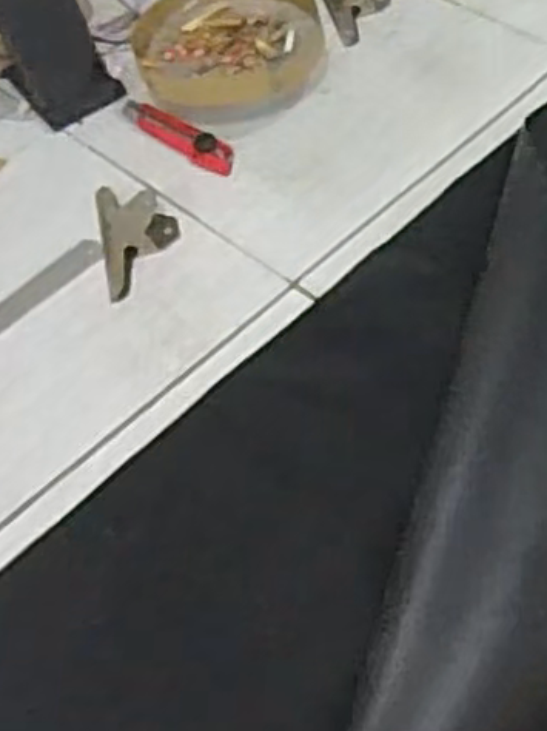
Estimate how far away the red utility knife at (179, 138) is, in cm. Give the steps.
Edges: (124, 110), (233, 165)
Physical size across the line of sight ≈ 11.9 cm
Size in pixels = √((233 − 124)² + (165 − 110)²) = 122 px
Focal length ≈ 1030 px
Distance from the camera = focal length × physical size ÷ size in pixels = 1030 × 11.9 ÷ 122 = 100.5 cm
